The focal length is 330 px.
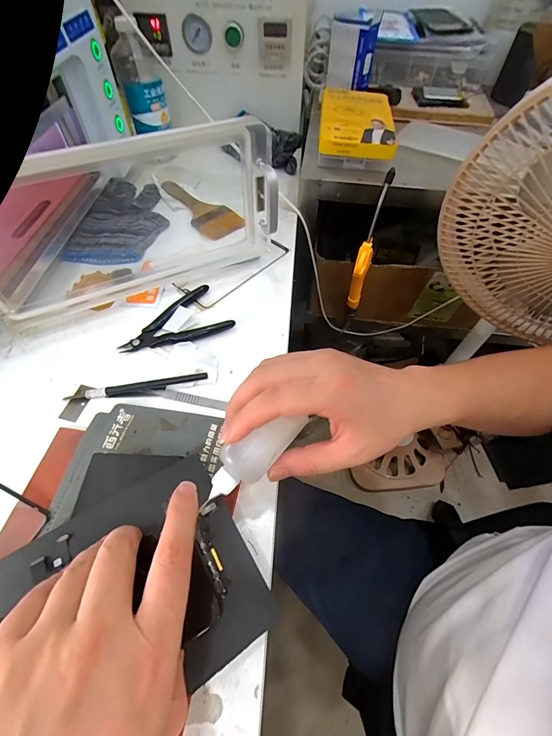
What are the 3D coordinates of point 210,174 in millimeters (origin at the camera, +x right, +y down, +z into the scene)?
(-107, -316, 545)

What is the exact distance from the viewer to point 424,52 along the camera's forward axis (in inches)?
22.90

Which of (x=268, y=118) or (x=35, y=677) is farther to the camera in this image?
(x=268, y=118)

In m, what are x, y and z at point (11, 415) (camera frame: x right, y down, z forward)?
(-0.249, 0.045, 0.315)

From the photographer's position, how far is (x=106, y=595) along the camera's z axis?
5.86 inches

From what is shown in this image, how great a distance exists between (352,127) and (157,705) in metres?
0.594

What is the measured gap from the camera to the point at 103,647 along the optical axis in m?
0.131

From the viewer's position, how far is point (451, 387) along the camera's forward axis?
0.263 metres

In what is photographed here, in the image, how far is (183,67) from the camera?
55.2 cm

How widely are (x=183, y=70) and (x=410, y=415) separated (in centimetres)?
66.7

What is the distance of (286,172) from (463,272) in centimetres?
32.9

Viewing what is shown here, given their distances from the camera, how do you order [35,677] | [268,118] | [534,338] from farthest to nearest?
[268,118] > [534,338] > [35,677]

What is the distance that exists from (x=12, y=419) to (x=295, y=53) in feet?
2.082

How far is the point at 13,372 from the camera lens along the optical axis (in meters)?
0.340

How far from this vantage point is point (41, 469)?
28.3 cm

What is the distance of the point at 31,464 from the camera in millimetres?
285

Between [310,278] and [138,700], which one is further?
[310,278]

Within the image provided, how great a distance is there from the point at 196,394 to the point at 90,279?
20.9 cm

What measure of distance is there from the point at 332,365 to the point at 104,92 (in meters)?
0.508

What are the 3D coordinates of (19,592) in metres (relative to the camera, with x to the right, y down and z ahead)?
(-0.157, 0.138, 0.205)

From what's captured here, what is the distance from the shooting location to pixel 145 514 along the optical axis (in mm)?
236

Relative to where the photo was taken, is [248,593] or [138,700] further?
[248,593]

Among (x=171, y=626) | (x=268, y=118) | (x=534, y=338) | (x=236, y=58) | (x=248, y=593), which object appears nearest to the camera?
(x=171, y=626)
